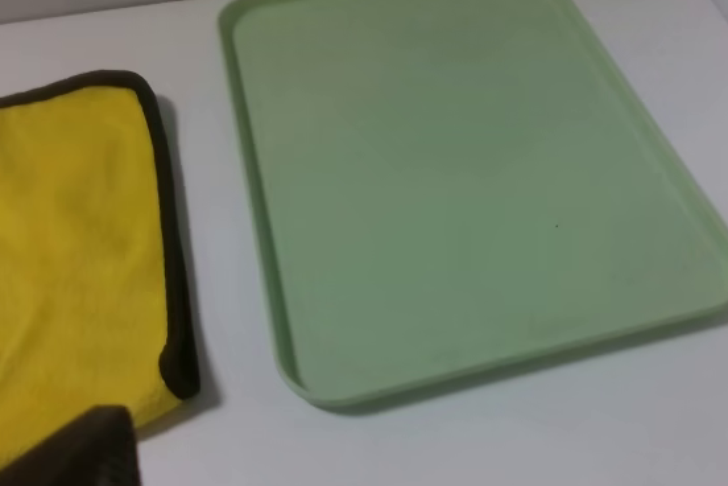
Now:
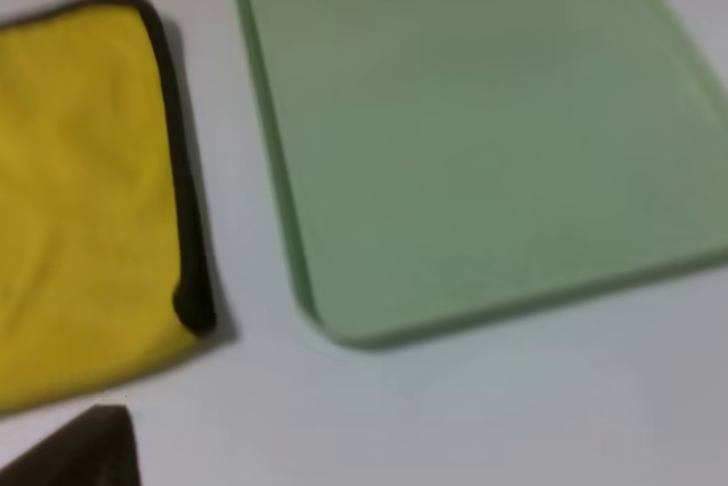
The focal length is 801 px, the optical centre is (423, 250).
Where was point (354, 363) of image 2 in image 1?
[335, 427]
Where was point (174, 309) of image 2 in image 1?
[160, 374]
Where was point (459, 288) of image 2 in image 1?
[438, 354]
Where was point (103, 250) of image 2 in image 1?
[93, 317]
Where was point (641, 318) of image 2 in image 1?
[612, 383]
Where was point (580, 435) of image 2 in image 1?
out of view
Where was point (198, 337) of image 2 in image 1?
[183, 401]
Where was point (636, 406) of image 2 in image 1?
[608, 468]
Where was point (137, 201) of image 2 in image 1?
[128, 270]
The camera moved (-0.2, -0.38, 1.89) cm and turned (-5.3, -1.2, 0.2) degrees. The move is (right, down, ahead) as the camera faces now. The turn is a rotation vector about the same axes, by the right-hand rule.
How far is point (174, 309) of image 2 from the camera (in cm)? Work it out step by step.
In image 1: (160, 374)
Lens distortion: small
Corrected for the turn = (160, 374) rotated by (5.3, 1.2, -0.2) degrees = (181, 299)
Shift in y = 299 − 309 = -10 px
Pixels from centre = 299 − 250 = 49 px
Depth = (focal length × move down − pixels from centre × move ahead) ÷ shift = (801 × (-0.38) − 49 × 1.89) ÷ (-10) = (-304.38 − 92.61) ÷ (-10) = -396.99 ÷ (-10) = 39.7 cm
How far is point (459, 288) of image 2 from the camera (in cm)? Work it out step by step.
In image 1: (438, 354)
Lens distortion: small
Corrected for the turn = (438, 354) rotated by (5.3, 1.2, -0.2) degrees = (455, 279)
Shift in y = 279 − 288 = -9 px, too small to triangulate
Estimated depth ≈ 42.0 cm
